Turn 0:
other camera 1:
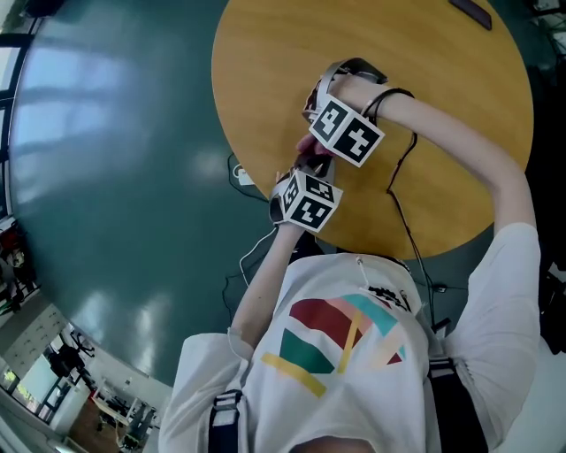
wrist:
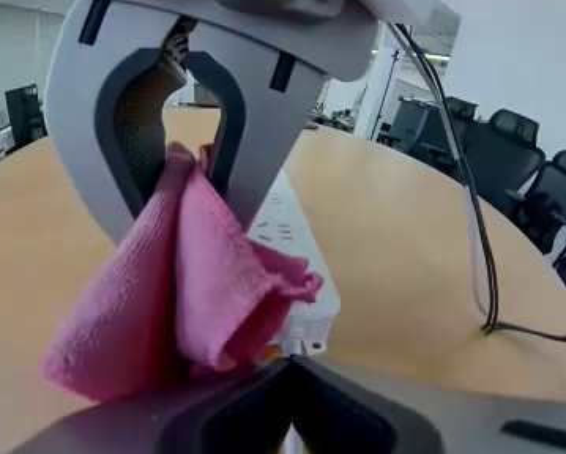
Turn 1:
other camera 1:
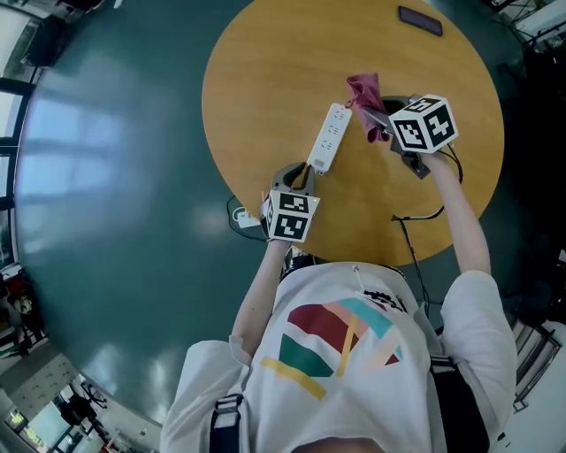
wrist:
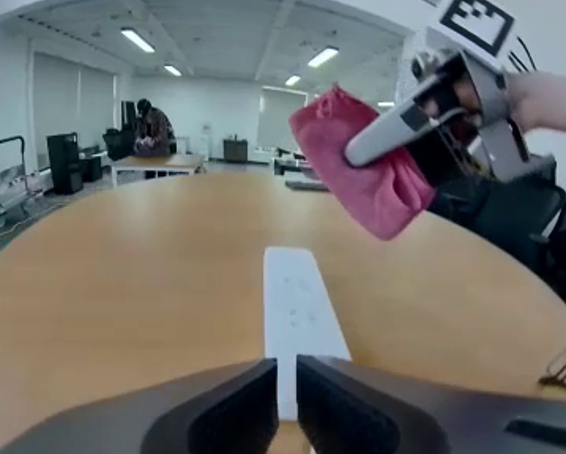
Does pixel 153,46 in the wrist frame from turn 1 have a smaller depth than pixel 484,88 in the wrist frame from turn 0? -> no
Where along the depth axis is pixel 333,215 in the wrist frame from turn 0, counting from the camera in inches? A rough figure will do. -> around 11 in
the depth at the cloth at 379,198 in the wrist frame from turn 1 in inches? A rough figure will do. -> around 8 in
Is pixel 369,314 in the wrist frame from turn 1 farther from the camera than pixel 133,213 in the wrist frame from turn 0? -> yes
